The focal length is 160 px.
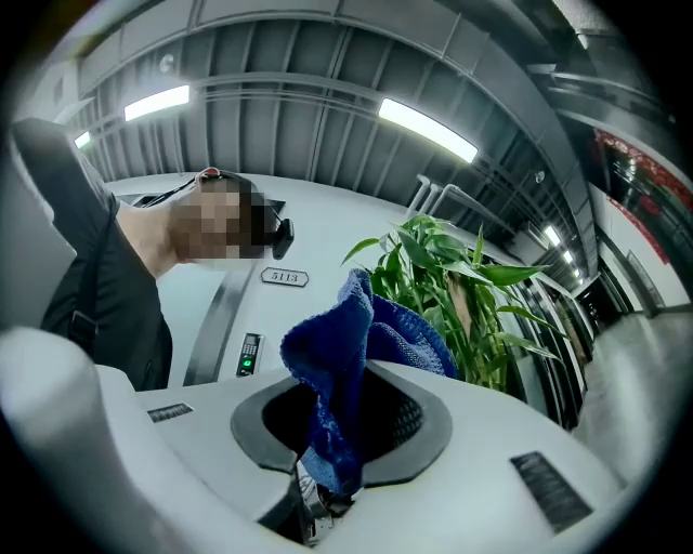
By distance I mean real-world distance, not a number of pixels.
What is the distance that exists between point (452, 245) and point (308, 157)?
195.0 cm

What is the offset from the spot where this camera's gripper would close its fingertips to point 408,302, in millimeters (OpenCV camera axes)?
(176, 19, 323)

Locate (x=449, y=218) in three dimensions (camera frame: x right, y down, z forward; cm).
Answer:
(156.5, -88.7, 218.0)

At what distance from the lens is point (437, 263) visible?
0.387 metres

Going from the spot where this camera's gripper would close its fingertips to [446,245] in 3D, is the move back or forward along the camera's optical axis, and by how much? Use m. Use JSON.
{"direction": "forward", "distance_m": 0.242}

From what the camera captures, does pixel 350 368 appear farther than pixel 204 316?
No

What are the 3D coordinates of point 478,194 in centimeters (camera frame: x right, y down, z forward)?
(192.7, -120.8, 187.9)

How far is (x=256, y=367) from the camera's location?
537mm

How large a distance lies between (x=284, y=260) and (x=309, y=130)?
1528 mm

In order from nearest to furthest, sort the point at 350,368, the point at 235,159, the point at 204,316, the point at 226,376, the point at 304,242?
1. the point at 350,368
2. the point at 226,376
3. the point at 204,316
4. the point at 304,242
5. the point at 235,159

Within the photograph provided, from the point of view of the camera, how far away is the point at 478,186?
1796mm

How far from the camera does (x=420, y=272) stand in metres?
0.439

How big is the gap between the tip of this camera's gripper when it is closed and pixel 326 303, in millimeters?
735

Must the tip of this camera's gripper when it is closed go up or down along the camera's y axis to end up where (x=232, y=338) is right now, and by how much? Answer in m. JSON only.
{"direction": "down", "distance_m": 0.217}

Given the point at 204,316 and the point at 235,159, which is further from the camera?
the point at 235,159

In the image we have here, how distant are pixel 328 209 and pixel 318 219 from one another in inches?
8.57

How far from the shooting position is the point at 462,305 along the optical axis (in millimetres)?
275

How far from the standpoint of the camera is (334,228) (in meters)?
1.273

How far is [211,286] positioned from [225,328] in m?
0.332

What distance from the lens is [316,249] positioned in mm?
1073

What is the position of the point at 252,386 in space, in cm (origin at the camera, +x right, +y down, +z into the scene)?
(-4.4, 5.2, 6.2)

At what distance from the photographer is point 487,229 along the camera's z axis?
228.0 centimetres

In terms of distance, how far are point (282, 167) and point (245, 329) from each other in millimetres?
1886

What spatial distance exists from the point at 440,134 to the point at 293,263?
1832mm

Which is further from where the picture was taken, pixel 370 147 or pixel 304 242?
pixel 370 147

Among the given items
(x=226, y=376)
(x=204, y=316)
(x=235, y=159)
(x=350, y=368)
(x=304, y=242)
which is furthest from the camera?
(x=235, y=159)

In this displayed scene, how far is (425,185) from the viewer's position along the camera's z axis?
1.556 metres
